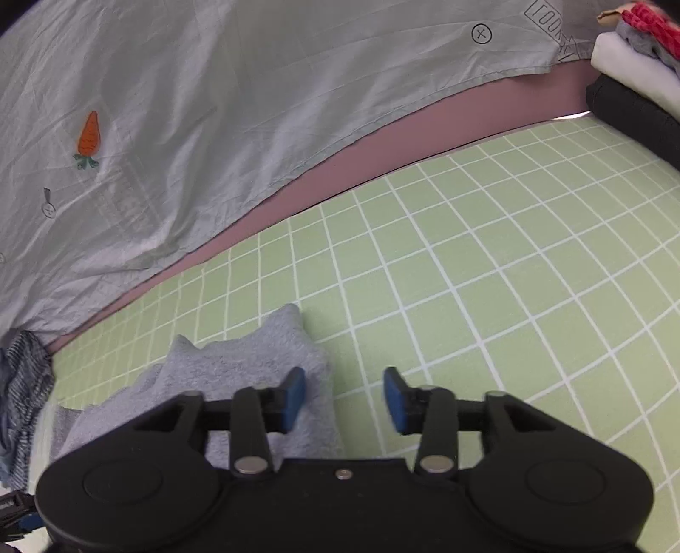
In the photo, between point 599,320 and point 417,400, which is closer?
point 417,400

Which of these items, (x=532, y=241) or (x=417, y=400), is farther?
(x=532, y=241)

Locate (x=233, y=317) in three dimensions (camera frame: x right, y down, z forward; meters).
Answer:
(-0.104, 0.020, 0.278)

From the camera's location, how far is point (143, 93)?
0.215m

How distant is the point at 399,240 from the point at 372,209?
56 millimetres

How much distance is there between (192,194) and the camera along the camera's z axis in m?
0.315

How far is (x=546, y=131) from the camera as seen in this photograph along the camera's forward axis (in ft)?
0.944

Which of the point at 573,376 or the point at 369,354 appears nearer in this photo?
the point at 573,376

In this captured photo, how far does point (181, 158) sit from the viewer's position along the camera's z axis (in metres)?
0.283

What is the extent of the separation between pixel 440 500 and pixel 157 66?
352 millimetres

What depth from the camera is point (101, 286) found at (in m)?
0.371

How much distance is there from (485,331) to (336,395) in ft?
0.340

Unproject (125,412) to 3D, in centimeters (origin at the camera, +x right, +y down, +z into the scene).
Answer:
(-15.6, 8.2, 17.2)

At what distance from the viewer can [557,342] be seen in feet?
0.533

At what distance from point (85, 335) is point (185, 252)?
27.1 cm

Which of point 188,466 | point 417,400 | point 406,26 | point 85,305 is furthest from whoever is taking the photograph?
point 85,305

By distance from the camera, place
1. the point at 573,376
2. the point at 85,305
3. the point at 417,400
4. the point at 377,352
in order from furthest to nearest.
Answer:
the point at 85,305, the point at 377,352, the point at 573,376, the point at 417,400

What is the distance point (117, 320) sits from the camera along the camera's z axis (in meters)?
0.370

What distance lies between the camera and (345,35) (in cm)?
23.6

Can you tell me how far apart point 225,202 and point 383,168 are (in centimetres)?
18.0

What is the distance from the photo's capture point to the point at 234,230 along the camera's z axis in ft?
1.133

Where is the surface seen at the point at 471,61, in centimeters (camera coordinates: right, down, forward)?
(14.0, -26.2, 26.6)

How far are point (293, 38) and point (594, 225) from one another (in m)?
0.317
